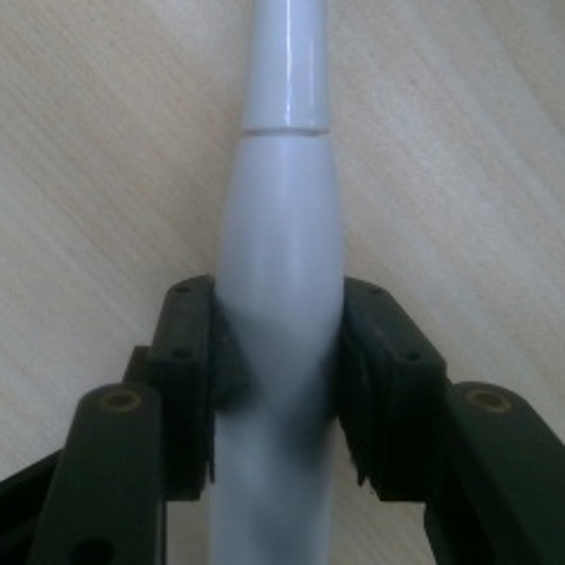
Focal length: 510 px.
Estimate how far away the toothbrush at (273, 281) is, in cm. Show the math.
Actual size ≈ 2.1 cm
Opposite edges: (217, 281), (342, 283)
Apparent size = √((342 − 217)² + (283 − 281)²) = 125 px
Distance = focal length × actual size ÷ apparent size = 510 × 2.1 ÷ 125 = 8.6 cm
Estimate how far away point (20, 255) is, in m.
0.118
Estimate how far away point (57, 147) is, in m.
0.112
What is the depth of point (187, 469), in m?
0.076
